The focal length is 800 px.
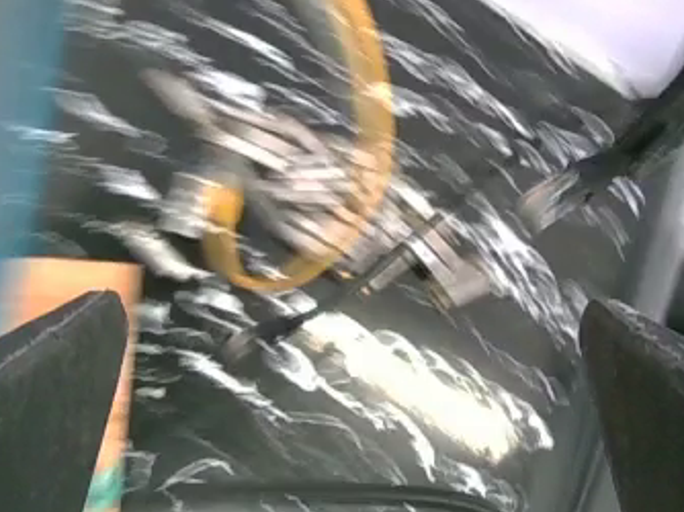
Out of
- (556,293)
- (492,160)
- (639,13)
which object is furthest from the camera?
(639,13)

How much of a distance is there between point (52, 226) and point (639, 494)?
0.505 m

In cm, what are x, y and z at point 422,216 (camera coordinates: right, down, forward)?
(6.6, -3.3, 64.5)

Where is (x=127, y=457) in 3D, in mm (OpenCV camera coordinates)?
(-133, 125, 506)

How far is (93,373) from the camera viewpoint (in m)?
0.134

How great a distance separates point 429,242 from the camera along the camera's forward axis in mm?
632

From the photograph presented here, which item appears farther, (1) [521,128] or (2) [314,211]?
(1) [521,128]

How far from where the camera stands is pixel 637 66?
0.834 m

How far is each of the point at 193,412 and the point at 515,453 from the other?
23.2 cm

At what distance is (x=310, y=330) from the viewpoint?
57.9cm

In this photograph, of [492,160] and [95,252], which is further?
[492,160]

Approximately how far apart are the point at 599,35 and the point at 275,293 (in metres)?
0.484

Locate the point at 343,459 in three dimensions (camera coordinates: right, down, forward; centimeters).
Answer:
(0.1, 13.6, 54.4)

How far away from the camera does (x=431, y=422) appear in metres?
0.574

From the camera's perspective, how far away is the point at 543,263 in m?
0.666

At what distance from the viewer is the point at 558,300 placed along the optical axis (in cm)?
65.4

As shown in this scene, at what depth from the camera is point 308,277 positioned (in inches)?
23.47

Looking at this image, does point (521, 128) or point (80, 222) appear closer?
point (80, 222)

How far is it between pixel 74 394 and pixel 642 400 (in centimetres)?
8.6

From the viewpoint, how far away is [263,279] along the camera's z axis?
0.585m

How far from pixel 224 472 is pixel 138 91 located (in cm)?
30.1

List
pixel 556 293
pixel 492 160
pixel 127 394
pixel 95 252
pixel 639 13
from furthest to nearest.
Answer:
pixel 639 13 → pixel 492 160 → pixel 556 293 → pixel 95 252 → pixel 127 394

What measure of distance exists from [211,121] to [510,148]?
26.8 cm
